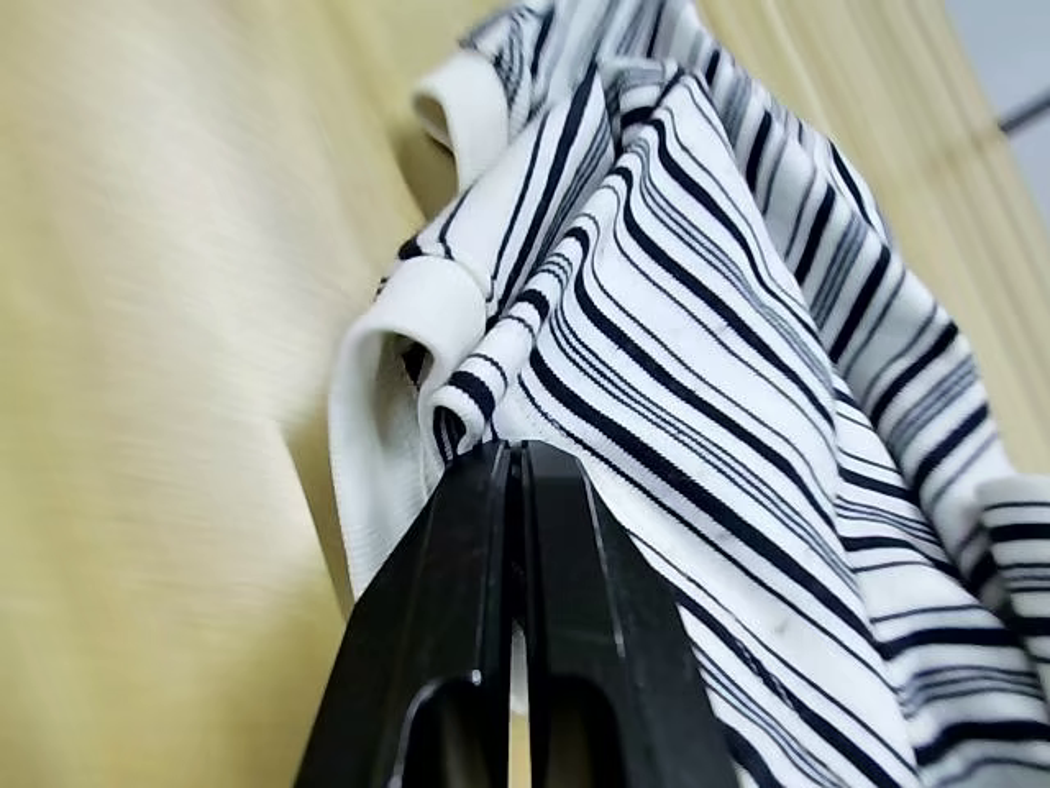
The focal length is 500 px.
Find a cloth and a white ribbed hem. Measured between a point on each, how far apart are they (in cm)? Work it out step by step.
Cloth: pixel (661, 286), depth ≈ 13.1 cm
White ribbed hem: pixel (388, 467), depth ≈ 9.4 cm
Difference across the image ≈ 7.6 cm
Depth difference = 13.1 − 9.4 = 3.7 cm
Distance = √(difference across the image² + depth difference²) = √(7.6² + 3.7²) = 8.5 cm
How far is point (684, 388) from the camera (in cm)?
12.6
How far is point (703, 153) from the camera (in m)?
0.149
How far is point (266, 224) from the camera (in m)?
0.118
